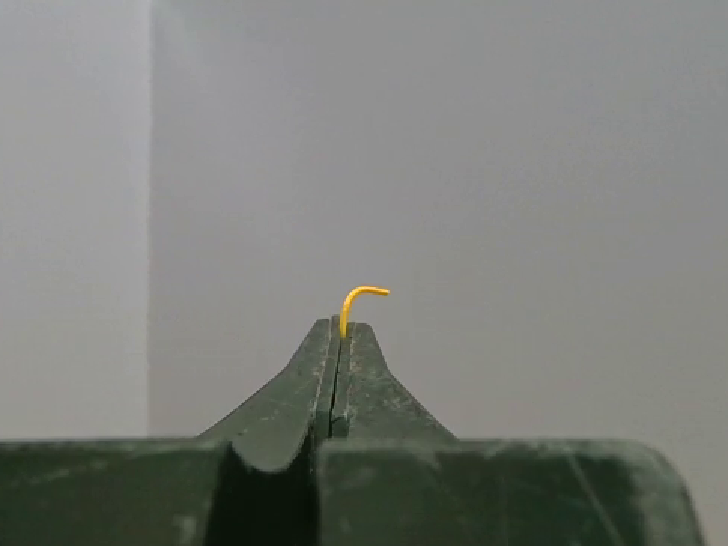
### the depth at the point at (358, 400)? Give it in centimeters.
~9.3 cm

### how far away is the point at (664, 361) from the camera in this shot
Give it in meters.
~0.435 m

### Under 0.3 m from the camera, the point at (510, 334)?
no

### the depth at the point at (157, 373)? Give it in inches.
~24.6 in

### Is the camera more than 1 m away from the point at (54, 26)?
no

